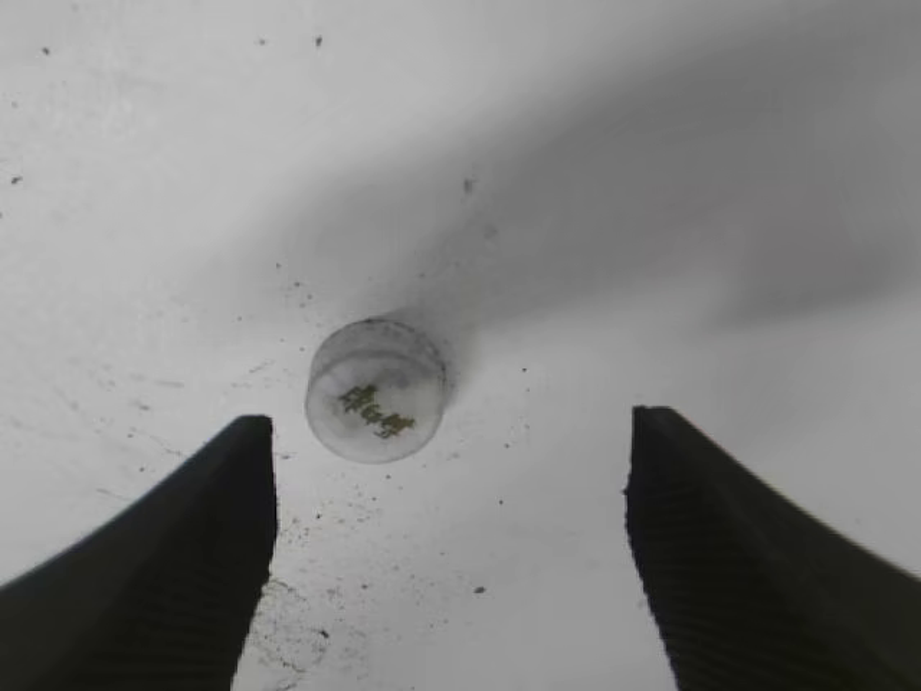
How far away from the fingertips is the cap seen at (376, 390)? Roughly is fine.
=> 3 cm.
